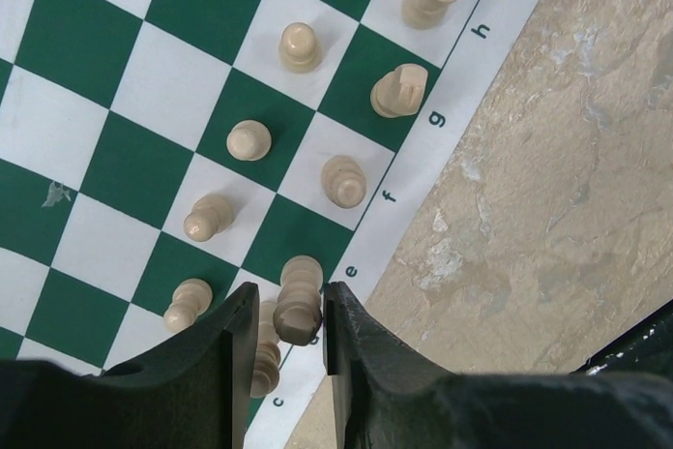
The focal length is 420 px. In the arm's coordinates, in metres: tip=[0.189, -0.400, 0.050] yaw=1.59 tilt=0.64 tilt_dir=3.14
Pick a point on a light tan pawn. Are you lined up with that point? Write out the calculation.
Light tan pawn: at (208, 221)
Where the gripper would land, going straight down: (296, 290)
Gap right in the image ≈ -0.033 m
Gap up in the image ≈ 0.024 m
Image right, in the arm's axes = (cos(yaw), sin(yaw)) = (cos(1.59), sin(1.59)) = (-0.019, 1.000)
Image up, in the arm's axes = (-sin(yaw), cos(yaw)) = (-1.000, -0.019)
Move = gap right × image right + gap up × image up = -0.033 × (-0.019, 1.000) + 0.024 × (-1.000, -0.019) = (-0.023, -0.033) m
New position = tip + move = (0.189, -0.400) + (-0.023, -0.033) = (0.166, -0.433) m
Length of the move = √((-0.023)² + (-0.033)²) = 0.040 m
Lined up (within 0.02 m)? 0.040 ≥ 0.02, so no
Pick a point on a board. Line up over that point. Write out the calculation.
Board: at (82, 86)
Where the gripper would land, going straight down: (296, 290)
Gap right in the image ≈ -0.085 m
Gap up in the image ≈ 0.074 m
Image right, in the arm's axes = (cos(yaw), sin(yaw)) = (cos(1.59), sin(1.59)) = (-0.019, 1.000)
Image up, in the arm's axes = (-sin(yaw), cos(yaw)) = (-1.000, -0.019)
Move = gap right × image right + gap up × image up = -0.085 × (-0.019, 1.000) + 0.074 × (-1.000, -0.019) = (-0.072, -0.086) m
New position = tip + move = (0.189, -0.400) + (-0.072, -0.086) = (0.117, -0.486) m
Length of the move = √((-0.072)² + (-0.086)²) = 0.112 m
Lined up before the move (within 0.02 m)? 0.112 ≥ 0.02, so no
